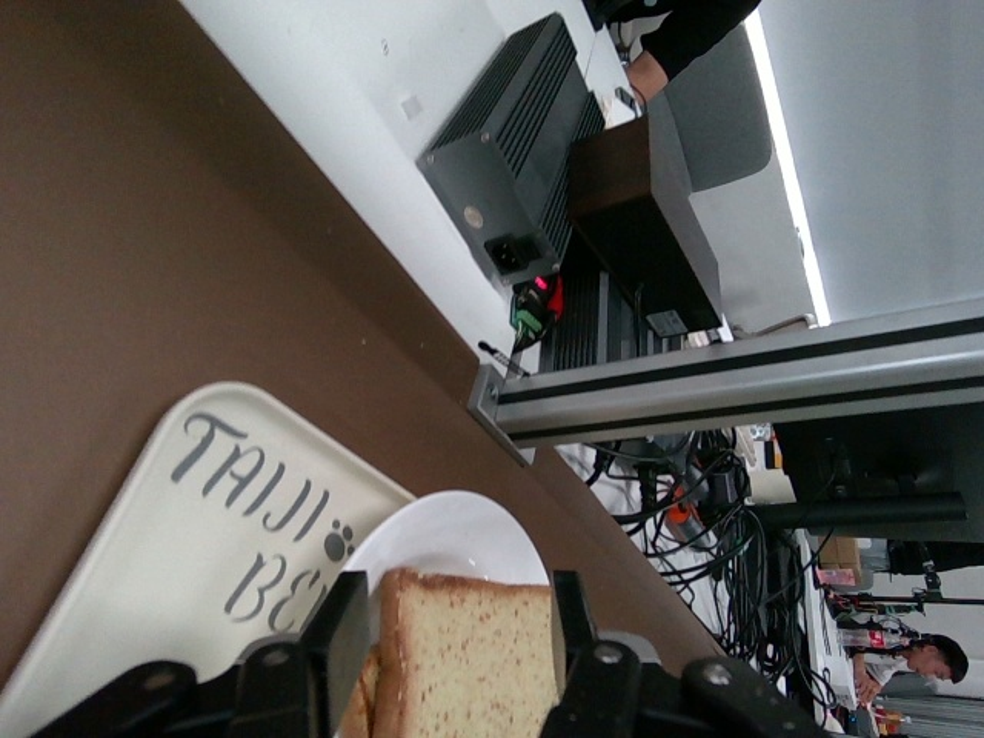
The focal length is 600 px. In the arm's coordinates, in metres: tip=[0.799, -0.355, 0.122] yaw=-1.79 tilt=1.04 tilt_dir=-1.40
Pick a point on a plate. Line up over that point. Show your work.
Plate: at (448, 541)
Going straight down, the gripper lands at: (198, 583)
Gap right in the picture ≈ 0.134 m
Gap up in the picture ≈ 0.011 m
Picture right, in the arm's axes = (cos(yaw), sin(yaw)) = (cos(-1.79), sin(-1.79)) = (-0.217, -0.976)
Picture up, in the arm's axes = (-sin(yaw), cos(yaw)) = (0.976, -0.217)
Move = gap right × picture right + gap up × picture up = 0.134 × (-0.217, -0.976) + 0.011 × (0.976, -0.217) = (-0.018, -0.133) m
Goal = tip + move = (0.799, -0.355) + (-0.018, -0.133) = (0.781, -0.488) m
Length of the move = √((-0.018)² + (-0.133)²) = 0.134 m
Lined up before the move (within 0.02 m)? 0.134 ≥ 0.02, so no
